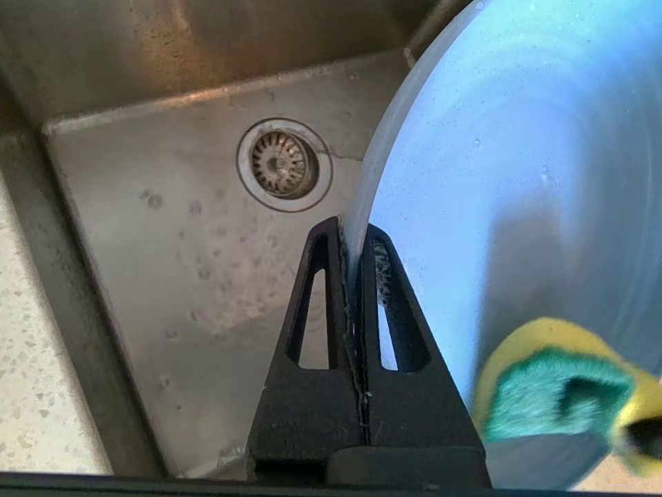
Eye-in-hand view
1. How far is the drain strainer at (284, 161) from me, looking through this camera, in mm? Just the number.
544
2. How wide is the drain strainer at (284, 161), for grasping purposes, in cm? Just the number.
11.8
